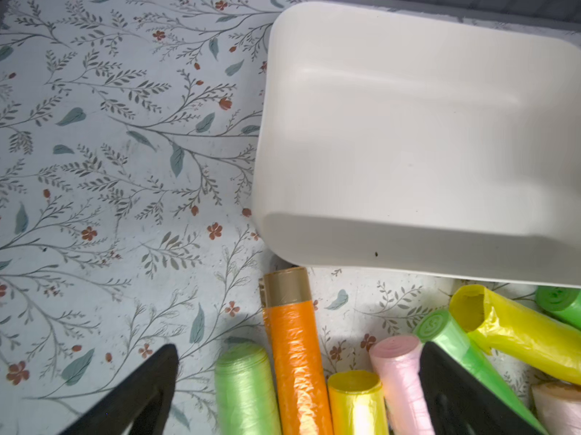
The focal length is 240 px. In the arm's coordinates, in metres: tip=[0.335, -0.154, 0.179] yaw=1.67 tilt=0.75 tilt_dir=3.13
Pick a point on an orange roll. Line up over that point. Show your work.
Orange roll: pixel (296, 339)
Where the gripper would land: (283, 319)
Gap right in the picture ≈ 0.012 m
Gap up in the picture ≈ -0.015 m
Picture right, in the arm's axes = (cos(yaw), sin(yaw)) = (cos(1.67), sin(1.67)) = (-0.099, 0.995)
Picture up, in the arm's axes = (-sin(yaw), cos(yaw)) = (-0.995, -0.099)
Move = gap right * picture right + gap up * picture up = 0.012 * (-0.099, 0.995) + (-0.015) * (-0.995, -0.099) = (0.014, 0.013) m
New position = tip + move = (0.335, -0.154) + (0.014, 0.013) = (0.349, -0.141) m
Distance to move = sqrt(0.014^2 + 0.013^2) = 0.019 m
Lined up before the move (within 0.02 m)? 0.019 < 0.02, so yes
